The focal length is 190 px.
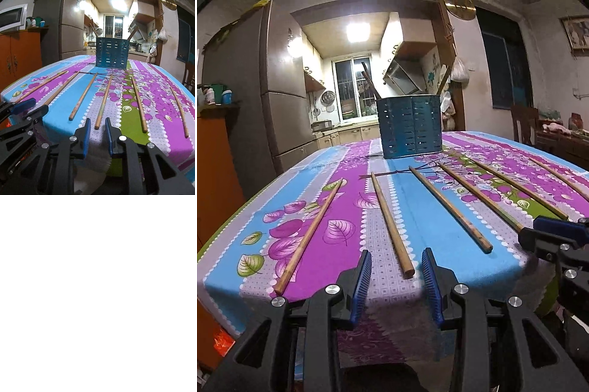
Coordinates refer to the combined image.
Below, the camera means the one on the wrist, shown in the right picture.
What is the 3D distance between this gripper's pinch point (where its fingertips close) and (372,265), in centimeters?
2.1

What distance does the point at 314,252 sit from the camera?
0.503 feet

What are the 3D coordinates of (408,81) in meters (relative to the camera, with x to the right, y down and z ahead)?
(0.215, -1.647, 2.299)

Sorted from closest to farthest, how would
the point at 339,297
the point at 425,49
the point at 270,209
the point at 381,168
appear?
the point at 339,297
the point at 270,209
the point at 381,168
the point at 425,49

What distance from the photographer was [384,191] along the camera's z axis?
0.26m

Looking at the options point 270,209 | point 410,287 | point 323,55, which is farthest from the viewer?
point 323,55

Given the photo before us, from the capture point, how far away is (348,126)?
3.06 metres

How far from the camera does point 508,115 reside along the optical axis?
160.3 centimetres

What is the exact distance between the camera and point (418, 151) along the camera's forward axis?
1.396ft

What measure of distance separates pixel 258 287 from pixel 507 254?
20.6 centimetres

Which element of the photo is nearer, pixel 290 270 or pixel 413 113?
pixel 290 270

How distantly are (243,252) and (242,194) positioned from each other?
0.89 m

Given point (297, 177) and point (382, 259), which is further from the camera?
point (297, 177)

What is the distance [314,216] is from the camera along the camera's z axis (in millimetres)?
218

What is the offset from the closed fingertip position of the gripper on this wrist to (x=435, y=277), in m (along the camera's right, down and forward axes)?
(0.020, 0.000, -0.041)

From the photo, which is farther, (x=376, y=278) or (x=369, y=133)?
(x=369, y=133)

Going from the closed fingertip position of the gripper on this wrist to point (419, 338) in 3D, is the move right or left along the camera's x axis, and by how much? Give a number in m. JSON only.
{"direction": "right", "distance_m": 0.019}

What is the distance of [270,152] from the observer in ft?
2.62

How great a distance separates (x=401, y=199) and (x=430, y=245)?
0.305ft

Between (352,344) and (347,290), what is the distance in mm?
83

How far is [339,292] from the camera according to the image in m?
0.07

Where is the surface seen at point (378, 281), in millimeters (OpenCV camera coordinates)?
(-10, 59, 118)

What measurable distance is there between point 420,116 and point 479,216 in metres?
0.30

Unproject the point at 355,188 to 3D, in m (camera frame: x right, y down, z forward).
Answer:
(-0.058, -0.013, 0.285)

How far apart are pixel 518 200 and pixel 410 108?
299 millimetres

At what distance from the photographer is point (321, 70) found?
8.906ft

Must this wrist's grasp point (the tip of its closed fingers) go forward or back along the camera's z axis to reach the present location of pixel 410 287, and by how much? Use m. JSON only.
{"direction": "back", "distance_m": 0.019}
